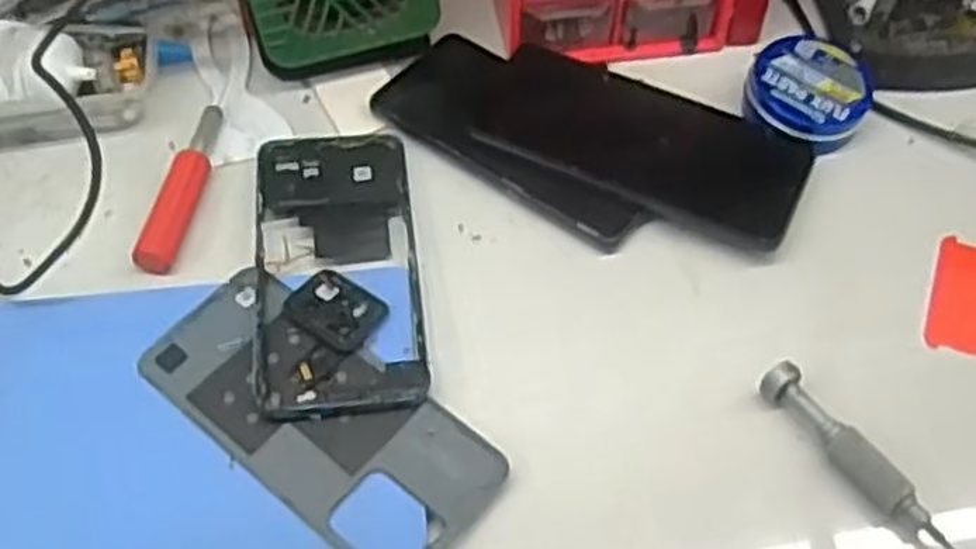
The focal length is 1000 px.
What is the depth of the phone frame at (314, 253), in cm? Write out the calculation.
Edge pixels: (314, 136), (345, 413)
True span across the view ~ 13.2 cm
Apparent span = sqrt((345 - 314)**2 + (413 - 136)**2) = 279 px
Distance = focal length * true span / apparent span = 1000 * 13.2 / 279 = 47.3 cm
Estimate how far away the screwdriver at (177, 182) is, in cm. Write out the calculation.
Edge pixels: (216, 105), (147, 273)
True span across the view ~ 9.2 cm
Apparent span = sqrt((216 - 147)**2 + (273 - 105)**2) = 182 px
Distance = focal length * true span / apparent span = 1000 * 9.2 / 182 = 50.5 cm
